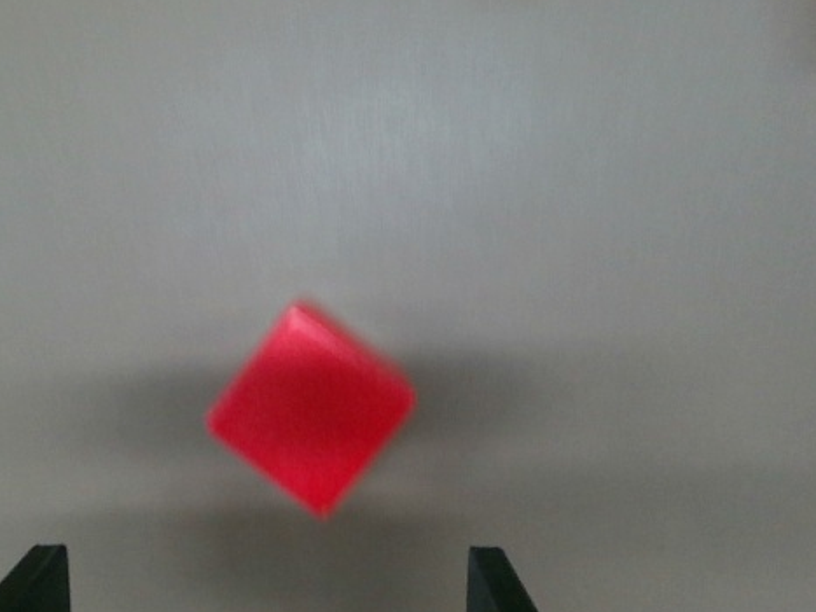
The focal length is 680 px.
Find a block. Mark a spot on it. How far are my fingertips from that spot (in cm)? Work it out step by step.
Where the fingertips would meet: at (270, 562), depth ≈ 16.4 cm
Block: at (311, 408), depth ≈ 20.9 cm
Ahead = object depth - fingertip depth = 20.9 - 16.4 = 4.5 cm
Right of the fingertips ≈ 1.0 cm
Down from the fingertips ≈ -3.1 cm
Total distance = sqrt(ahead^2 + right^2 + down^2) = sqrt(4.5^2 + 1.0^2 + (-3.1)^2) = 5.6 cm
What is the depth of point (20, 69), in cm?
25.4
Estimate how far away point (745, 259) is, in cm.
24.6
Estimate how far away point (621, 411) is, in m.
0.252
